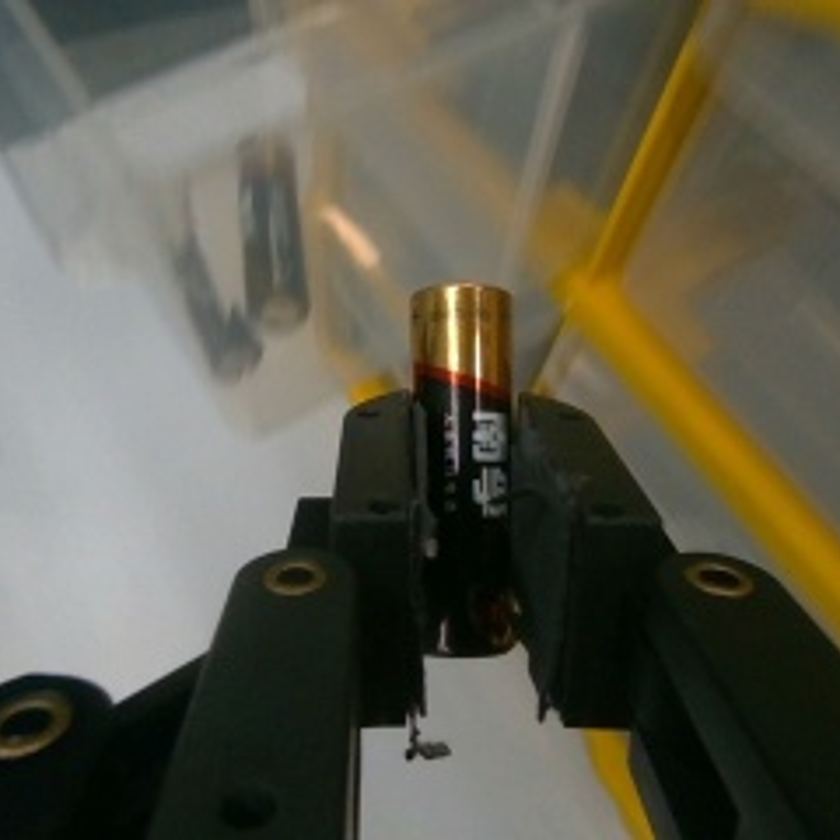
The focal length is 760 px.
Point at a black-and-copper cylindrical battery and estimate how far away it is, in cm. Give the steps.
Position in the image: (463, 309)
Edges: (459, 284), (467, 655)
Apparent span = √((467 − 459)² + (655 − 284)²) = 371 px
Real span ≈ 4.6 cm
Depth = focal length × real span / apparent span = 760 × 4.6 / 371 = 9.4 cm
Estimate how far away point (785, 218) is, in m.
0.13
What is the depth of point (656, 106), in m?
0.14
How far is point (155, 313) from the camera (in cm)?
43.2
